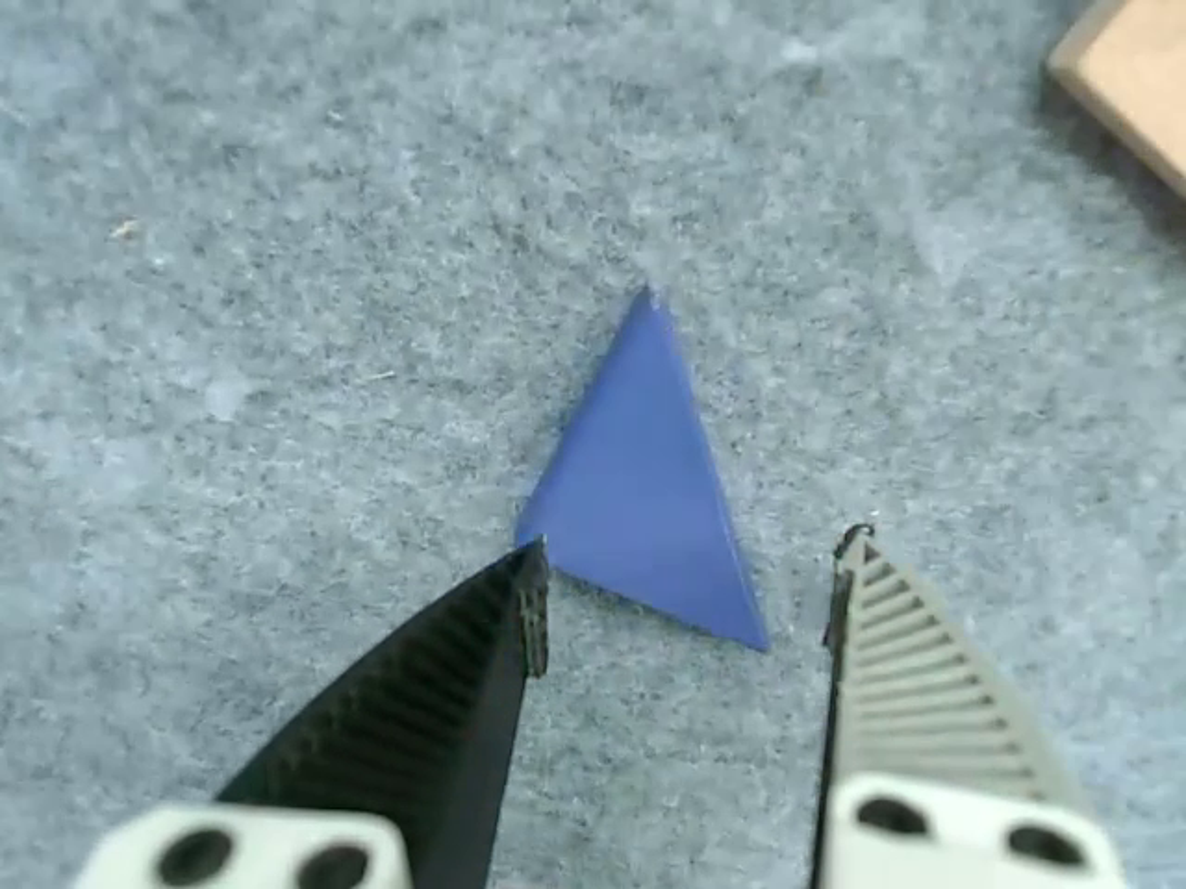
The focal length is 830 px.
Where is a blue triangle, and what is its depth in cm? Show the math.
Position in the image: (627, 500)
Endpoints: (517, 526), (714, 466)
Size in pixels = √((714 − 517)² + (526 − 466)²) = 206 px
Physical size ≈ 3.3 cm
Distance = focal length × physical size ÷ size in pixels = 830 × 3.3 ÷ 206 = 13.3 cm
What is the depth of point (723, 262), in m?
0.121
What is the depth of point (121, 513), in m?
0.141
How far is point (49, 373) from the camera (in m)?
0.130
